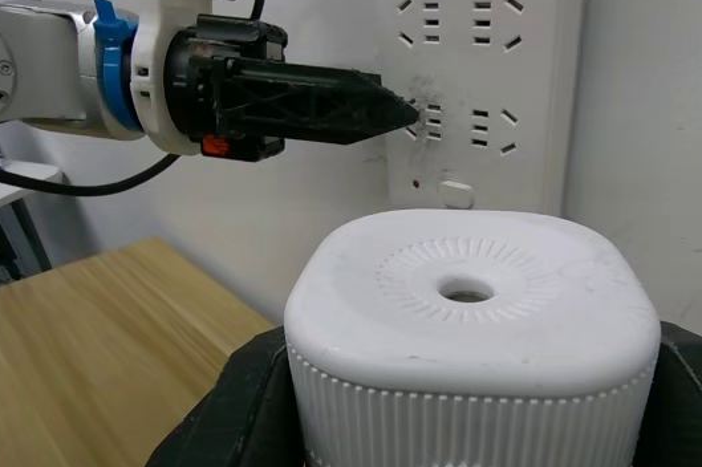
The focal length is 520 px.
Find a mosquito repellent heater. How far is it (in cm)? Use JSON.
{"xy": [469, 358], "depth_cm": 6.5}
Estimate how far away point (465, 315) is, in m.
0.075
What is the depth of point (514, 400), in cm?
6.4
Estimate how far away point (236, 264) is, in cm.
54.6
